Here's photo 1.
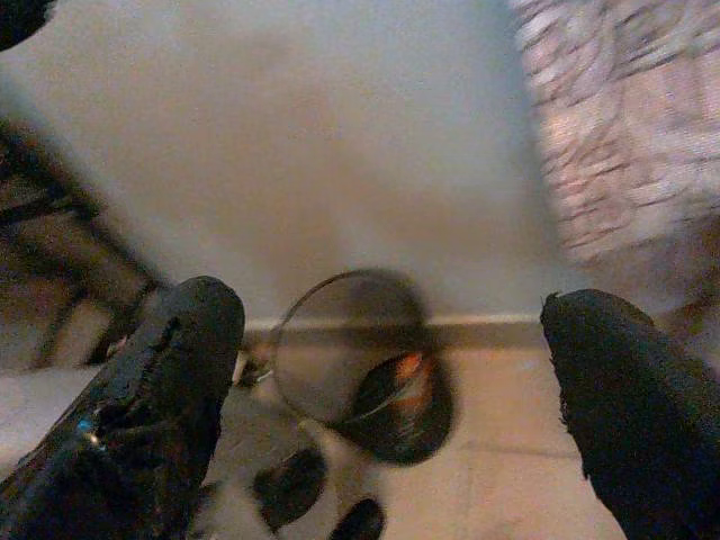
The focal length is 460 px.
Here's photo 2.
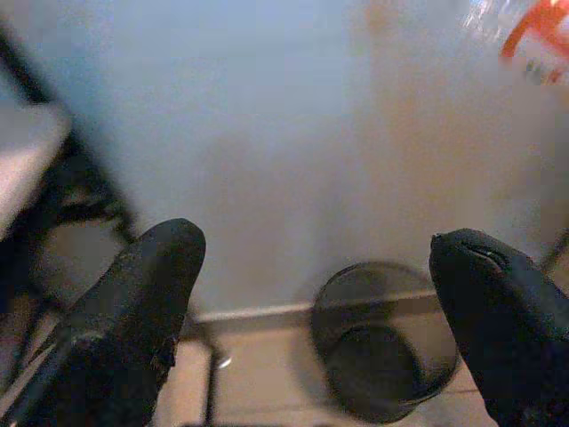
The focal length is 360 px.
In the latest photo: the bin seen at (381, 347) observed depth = 85.6 centimeters
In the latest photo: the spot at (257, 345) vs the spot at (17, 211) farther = The spot at (257, 345)
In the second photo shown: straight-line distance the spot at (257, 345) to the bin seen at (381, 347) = 30.5 centimeters
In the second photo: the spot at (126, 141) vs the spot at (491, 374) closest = The spot at (491, 374)
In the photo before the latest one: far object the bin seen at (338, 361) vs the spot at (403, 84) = The bin seen at (338, 361)
